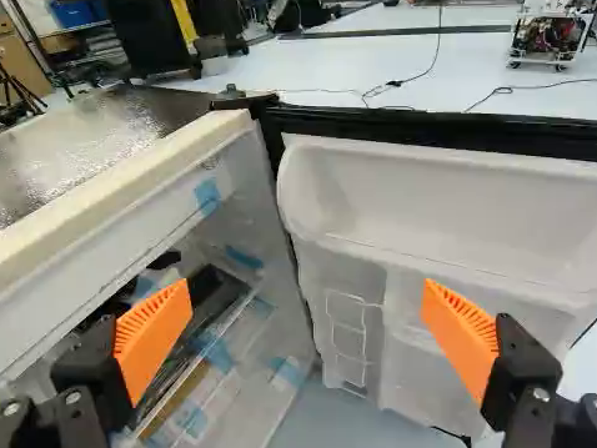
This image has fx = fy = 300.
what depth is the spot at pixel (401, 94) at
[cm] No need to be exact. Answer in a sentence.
From the lens, the spot at pixel (401, 94) is about 239 centimetres away.
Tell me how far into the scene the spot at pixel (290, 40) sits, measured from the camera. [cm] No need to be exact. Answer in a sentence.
The spot at pixel (290, 40) sits 445 centimetres from the camera.
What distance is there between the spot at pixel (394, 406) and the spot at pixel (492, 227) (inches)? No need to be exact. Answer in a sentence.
Taking depth into account, the spot at pixel (394, 406) and the spot at pixel (492, 227) are 23 inches apart.
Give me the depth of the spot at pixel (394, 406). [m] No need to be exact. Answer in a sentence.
The spot at pixel (394, 406) lies at roughly 0.73 metres from the camera.
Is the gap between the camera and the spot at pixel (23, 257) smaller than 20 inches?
Yes
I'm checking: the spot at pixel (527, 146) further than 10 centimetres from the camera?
Yes
